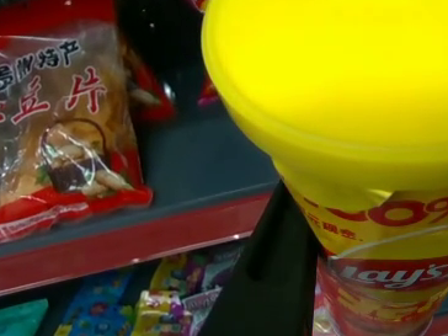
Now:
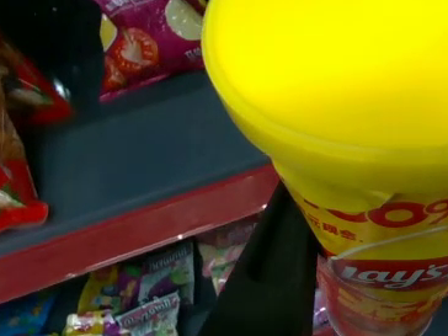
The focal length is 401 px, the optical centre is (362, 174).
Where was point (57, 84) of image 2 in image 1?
[166, 87]
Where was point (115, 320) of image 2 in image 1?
[180, 302]
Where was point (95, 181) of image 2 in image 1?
[191, 175]
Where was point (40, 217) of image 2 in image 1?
[145, 200]
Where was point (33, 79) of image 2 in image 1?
[148, 82]
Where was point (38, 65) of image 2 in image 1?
[153, 71]
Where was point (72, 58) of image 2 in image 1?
[178, 65]
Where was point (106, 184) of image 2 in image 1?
[200, 178]
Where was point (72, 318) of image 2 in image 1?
[144, 294]
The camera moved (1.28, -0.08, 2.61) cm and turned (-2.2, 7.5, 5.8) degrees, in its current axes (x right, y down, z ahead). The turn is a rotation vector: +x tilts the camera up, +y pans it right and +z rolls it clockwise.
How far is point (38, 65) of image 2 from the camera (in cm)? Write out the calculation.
Same point in image 1: (153, 71)
Lens distortion: small
Corrected for the turn = (153, 71) rotated by (2.2, -7.5, -5.8) degrees = (67, 72)
Parallax in x = 67 - 38 = 29 px
Pixels from centre = 67 - 362 = -295 px
Depth = (focal length * move right - pixels from centre * move ahead) / parallax = (401 * 1.28 - (-295) * 2.61) / 29 = (513.28 - (-769.95)) / 29 = 1283.23 / 29 = 44.2 cm
